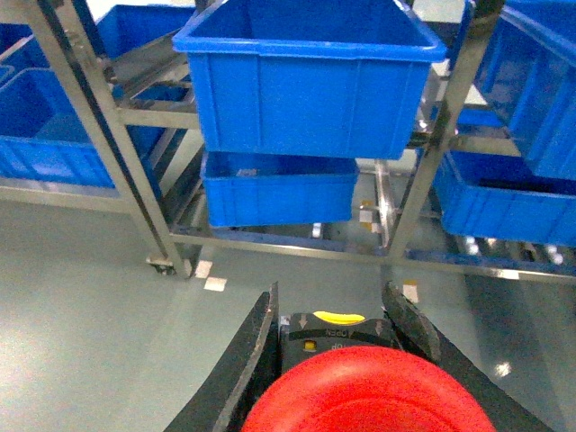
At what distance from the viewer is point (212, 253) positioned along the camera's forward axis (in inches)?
51.84

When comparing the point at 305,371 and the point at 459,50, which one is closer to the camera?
the point at 305,371

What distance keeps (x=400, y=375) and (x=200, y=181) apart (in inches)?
48.91

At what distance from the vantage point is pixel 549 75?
1.736ft

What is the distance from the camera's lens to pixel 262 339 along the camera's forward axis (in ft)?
0.243

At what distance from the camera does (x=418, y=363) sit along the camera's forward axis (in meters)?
0.070

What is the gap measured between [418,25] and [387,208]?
64.5cm

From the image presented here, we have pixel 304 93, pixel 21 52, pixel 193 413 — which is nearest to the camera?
pixel 193 413

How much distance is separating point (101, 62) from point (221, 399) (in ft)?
2.565

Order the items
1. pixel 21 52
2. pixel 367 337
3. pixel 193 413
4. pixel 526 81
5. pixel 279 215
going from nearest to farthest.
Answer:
pixel 193 413 < pixel 367 337 < pixel 526 81 < pixel 279 215 < pixel 21 52

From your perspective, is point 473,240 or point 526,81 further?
point 473,240

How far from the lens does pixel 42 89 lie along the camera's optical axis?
1135 millimetres

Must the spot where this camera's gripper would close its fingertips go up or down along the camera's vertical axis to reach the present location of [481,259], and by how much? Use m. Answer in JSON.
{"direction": "down", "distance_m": 0.075}

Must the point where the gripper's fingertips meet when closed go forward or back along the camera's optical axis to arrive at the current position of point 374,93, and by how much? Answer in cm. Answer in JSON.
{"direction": "forward", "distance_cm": 39.4}

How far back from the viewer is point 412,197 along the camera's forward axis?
2.655 feet

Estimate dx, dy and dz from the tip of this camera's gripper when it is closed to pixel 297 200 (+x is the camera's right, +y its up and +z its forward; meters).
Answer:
(-0.009, 0.090, 0.903)

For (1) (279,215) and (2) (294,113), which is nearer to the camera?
(2) (294,113)

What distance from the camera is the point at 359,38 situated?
85.3 cm

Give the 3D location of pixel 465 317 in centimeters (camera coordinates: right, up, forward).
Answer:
(54.6, -30.3, 117.1)

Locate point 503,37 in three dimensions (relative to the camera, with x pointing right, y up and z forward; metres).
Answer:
(0.407, 0.371, 0.710)

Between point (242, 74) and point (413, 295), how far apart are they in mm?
975

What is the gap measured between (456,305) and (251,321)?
1.266 meters

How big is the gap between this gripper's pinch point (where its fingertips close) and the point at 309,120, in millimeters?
463

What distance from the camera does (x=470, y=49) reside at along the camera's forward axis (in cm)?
55.0

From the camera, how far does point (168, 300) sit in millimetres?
1191

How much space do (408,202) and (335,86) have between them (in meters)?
0.413

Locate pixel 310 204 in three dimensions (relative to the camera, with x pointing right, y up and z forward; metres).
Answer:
(0.035, 0.056, 1.018)
